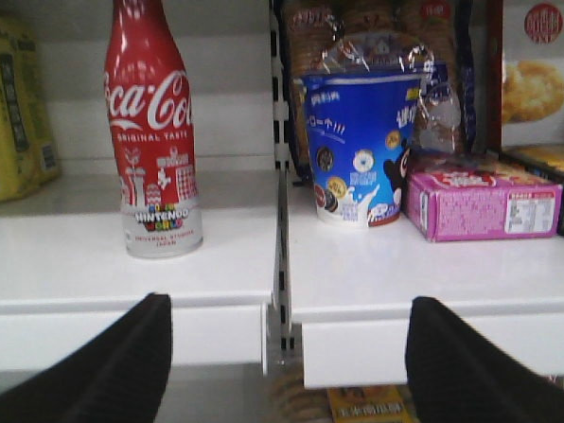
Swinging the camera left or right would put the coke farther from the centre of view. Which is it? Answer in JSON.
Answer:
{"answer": "right"}
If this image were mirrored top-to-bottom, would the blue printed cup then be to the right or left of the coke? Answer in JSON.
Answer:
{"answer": "right"}
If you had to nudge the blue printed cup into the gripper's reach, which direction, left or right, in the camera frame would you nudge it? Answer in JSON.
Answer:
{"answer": "left"}
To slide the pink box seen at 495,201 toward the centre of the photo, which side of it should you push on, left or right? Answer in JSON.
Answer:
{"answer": "right"}
